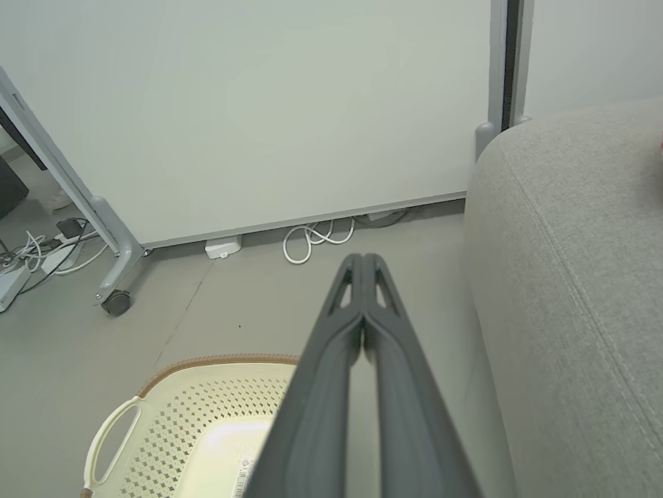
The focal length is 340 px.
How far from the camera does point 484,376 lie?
0.517 meters

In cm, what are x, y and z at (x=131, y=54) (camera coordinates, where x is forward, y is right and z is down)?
(66.0, -38.1, -37.0)

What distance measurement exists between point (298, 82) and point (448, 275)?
1.633 feet

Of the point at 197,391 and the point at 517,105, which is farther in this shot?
the point at 517,105

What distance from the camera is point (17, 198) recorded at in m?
1.825

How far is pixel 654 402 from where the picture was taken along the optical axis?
156 millimetres

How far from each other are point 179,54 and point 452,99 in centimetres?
53.4

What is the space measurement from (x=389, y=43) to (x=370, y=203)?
35.0 centimetres

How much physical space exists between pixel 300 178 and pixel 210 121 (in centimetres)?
22.1

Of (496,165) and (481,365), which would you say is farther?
(481,365)

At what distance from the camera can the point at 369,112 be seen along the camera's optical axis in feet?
2.254

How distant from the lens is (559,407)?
20.7cm

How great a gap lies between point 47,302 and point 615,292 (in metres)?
1.311

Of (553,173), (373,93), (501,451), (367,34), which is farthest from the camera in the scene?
(373,93)

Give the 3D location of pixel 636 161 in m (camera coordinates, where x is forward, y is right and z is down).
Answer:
(0.272, 0.276, -0.080)

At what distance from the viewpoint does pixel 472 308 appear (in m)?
0.622

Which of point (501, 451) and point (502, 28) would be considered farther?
point (502, 28)

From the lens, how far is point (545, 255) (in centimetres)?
26.2

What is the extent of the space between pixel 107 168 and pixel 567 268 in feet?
3.101

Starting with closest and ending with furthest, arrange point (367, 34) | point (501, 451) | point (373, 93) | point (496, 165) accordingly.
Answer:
point (496, 165)
point (501, 451)
point (367, 34)
point (373, 93)

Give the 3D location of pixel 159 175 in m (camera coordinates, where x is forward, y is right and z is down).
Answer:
(0.830, -0.404, -0.174)

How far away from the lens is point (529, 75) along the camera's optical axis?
1.996 ft

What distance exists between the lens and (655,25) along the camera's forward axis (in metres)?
0.519
